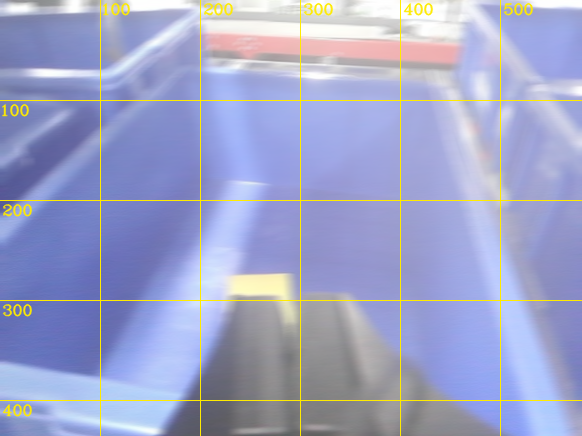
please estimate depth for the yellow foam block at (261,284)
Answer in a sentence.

From the viewpoint of this photo, the yellow foam block at (261,284) is 0.422 meters away.

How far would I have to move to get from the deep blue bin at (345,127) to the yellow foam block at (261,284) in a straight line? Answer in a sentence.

The deep blue bin at (345,127) and the yellow foam block at (261,284) are 0.261 meters apart.

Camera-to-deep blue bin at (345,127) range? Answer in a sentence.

The distance from the camera to the deep blue bin at (345,127) is 0.588 meters.

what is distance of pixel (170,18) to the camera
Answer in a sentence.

In camera coordinates, pixel (170,18) has a depth of 0.764 meters.

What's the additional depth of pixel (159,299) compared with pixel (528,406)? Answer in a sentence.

How much farther pixel (159,299) is than pixel (528,406) from the camera: 0.260 meters.

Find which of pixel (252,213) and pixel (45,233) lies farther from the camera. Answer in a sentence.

Of the pair pixel (252,213) and pixel (45,233), the one farther out is pixel (252,213).

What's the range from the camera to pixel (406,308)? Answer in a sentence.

The camera sees pixel (406,308) at a depth of 0.461 meters.

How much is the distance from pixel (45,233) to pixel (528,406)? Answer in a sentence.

The distance from pixel (45,233) to pixel (528,406) is 0.326 meters.

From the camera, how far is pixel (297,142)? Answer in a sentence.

The estimated depth of pixel (297,142) from the camera is 0.613 meters.

